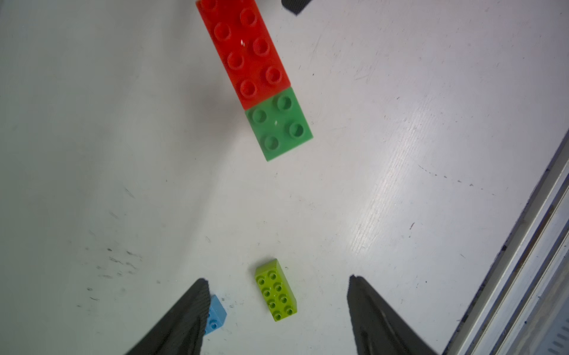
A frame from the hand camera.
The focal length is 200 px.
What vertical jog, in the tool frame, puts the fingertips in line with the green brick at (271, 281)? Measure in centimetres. down by 13.6
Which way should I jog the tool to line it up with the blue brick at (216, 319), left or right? left
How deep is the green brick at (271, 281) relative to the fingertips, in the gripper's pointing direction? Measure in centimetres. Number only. 10.3
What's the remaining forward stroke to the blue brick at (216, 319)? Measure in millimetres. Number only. 87
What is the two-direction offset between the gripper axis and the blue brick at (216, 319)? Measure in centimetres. left by 8.3, then down by 18.4
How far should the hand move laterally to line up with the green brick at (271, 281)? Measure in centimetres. left by 1.2
